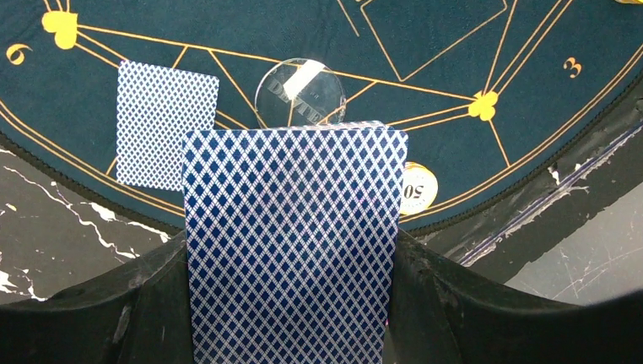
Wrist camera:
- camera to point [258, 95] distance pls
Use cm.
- The depth is 24.8 centimeters.
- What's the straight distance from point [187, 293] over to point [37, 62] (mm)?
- It's about 209 millimeters.
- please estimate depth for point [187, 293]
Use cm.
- 10.3 centimeters, roughly.
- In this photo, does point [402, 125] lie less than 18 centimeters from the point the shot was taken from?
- no
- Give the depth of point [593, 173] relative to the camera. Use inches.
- Looks like 13.2 inches.
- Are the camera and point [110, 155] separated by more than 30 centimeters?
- no
